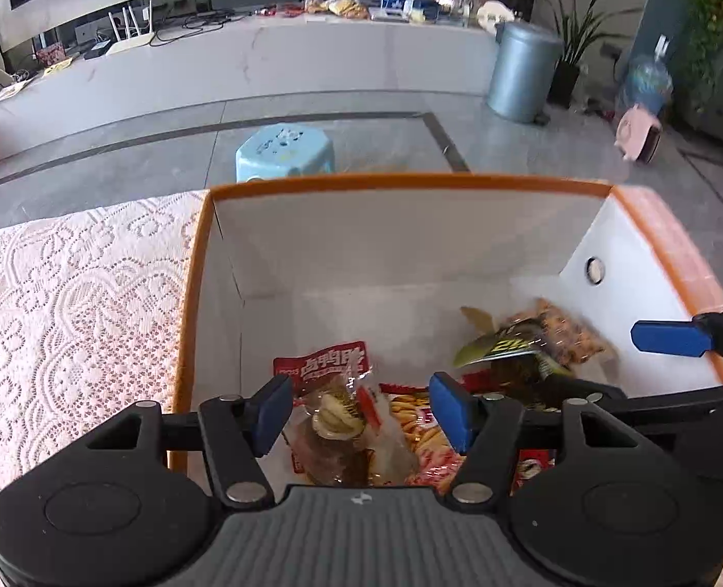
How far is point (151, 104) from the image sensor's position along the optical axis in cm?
122.4

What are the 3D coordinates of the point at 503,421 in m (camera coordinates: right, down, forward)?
(0.035, 0.031, 0.086)

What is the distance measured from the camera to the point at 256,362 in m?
0.262

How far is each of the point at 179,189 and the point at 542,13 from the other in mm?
1765

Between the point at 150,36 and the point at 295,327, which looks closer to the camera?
the point at 295,327

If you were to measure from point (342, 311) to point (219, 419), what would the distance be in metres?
0.206

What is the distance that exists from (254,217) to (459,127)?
125.1cm

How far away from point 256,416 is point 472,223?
21.4 cm

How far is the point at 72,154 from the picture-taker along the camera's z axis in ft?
3.678

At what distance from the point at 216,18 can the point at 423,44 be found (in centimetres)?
85.0

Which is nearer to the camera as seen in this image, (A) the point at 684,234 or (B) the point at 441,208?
(B) the point at 441,208

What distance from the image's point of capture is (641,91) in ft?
4.795

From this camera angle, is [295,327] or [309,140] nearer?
[295,327]

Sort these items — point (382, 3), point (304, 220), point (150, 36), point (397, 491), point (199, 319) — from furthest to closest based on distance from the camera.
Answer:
point (382, 3), point (150, 36), point (304, 220), point (199, 319), point (397, 491)

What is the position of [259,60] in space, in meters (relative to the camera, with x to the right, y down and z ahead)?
(-0.379, -0.863, 1.205)

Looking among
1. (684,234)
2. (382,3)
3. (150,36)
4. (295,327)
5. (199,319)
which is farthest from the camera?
(382,3)

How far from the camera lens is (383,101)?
4.393ft

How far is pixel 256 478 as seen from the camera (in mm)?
65

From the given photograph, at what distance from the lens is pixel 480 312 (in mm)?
286

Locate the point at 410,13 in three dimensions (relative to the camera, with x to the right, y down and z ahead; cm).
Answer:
(19.0, -108.8, 119.7)

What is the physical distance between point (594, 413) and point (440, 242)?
0.205 metres

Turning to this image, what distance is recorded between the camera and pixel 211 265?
20.6cm

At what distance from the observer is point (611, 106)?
1.597 m
